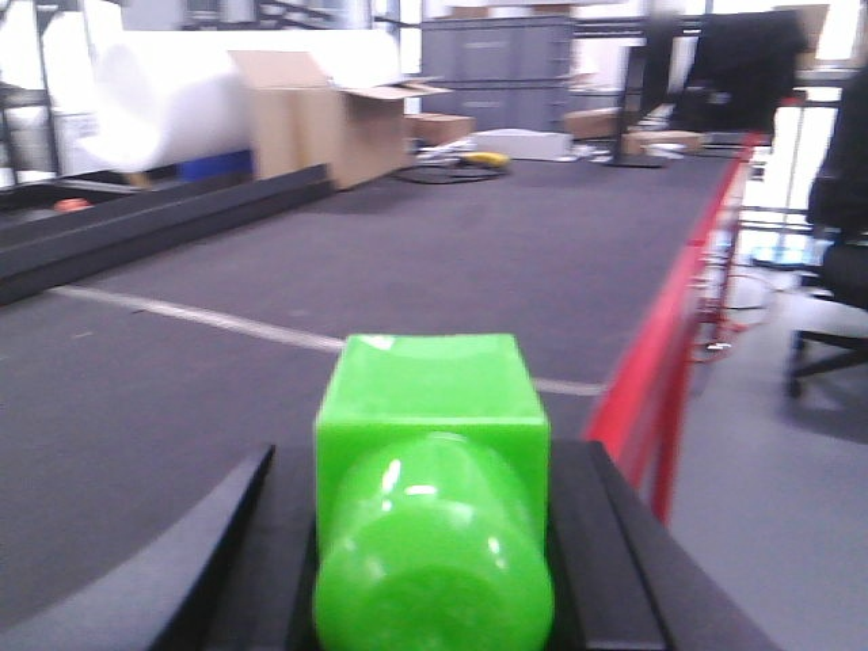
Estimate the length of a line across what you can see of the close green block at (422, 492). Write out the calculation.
Real span ≈ 3.2 cm
Opposite edges: (318, 492), (545, 492)
Span in the image = 545 - 318 = 227 px
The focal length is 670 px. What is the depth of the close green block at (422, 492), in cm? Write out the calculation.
Distance from the camera = focal length · real span / span in the image = 670 · 3.2 / 227 = 9.4 cm
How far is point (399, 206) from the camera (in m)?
1.593
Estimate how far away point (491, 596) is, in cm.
8.1
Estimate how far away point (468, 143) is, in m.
2.284
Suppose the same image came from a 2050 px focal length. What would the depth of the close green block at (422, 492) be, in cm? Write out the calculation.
Distance from the camera = focal length · real span / span in the image = 2050 · 3.2 / 227 = 28.9 cm
